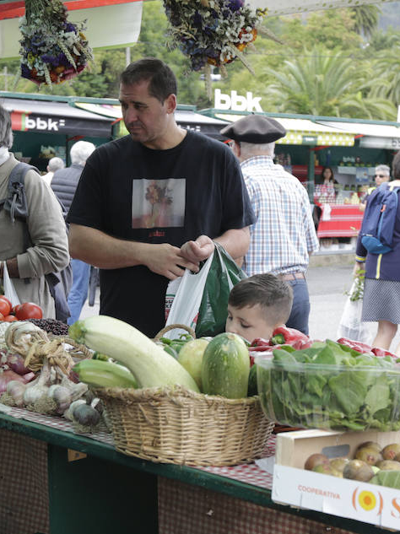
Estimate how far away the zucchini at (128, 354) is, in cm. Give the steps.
Edges: (91, 317), (196, 391)
Actual span ≈ 31.3 cm
Span in pixels = √((196 - 91)² + (391 - 317)²) = 128 px
Focal length ≈ 990 px
Depth = focal length · actual span / span in pixels = 990 · 31.3 / 128 = 242.1 cm
